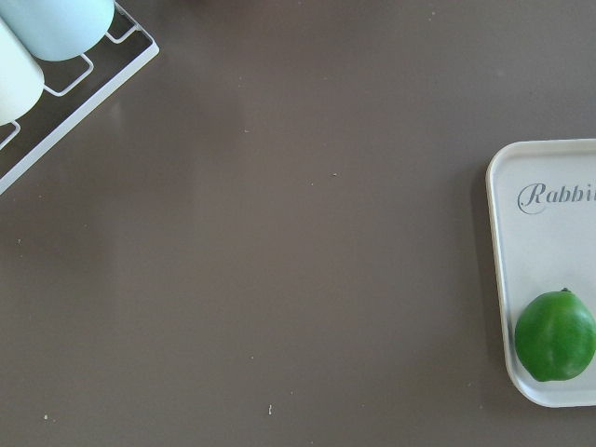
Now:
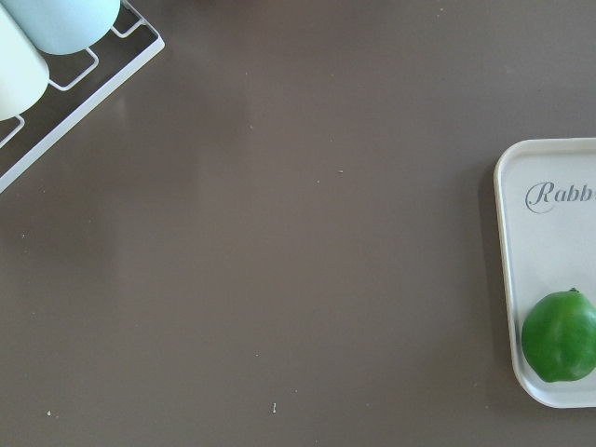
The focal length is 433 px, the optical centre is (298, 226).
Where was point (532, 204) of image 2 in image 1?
[524, 205]
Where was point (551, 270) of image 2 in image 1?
[544, 270]
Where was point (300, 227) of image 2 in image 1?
[294, 230]
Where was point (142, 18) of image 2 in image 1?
[136, 23]
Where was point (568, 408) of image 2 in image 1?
[561, 407]
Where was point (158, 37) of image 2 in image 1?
[153, 43]
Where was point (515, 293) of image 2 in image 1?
[508, 294]
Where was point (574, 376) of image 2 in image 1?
[566, 376]
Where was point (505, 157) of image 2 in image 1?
[497, 159]
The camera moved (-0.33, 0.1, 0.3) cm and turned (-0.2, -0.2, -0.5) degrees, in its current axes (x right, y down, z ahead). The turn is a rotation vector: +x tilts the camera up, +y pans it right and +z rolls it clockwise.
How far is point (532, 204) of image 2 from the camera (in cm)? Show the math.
In image 1: (524, 205)
Lens distortion: small
Without the rotation = (524, 205) rotated by (0.2, 0.2, 0.5) degrees = (526, 205)
Disparity in x = 526 - 532 = -6 px, too small to triangulate
Depth ~ 37.3 cm
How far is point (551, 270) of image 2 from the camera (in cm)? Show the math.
In image 1: (544, 270)
Lens distortion: small
Without the rotation = (544, 270) rotated by (0.2, 0.2, 0.5) degrees = (546, 271)
Disparity in x = 546 - 551 = -5 px, too small to triangulate
Depth ~ 36.4 cm
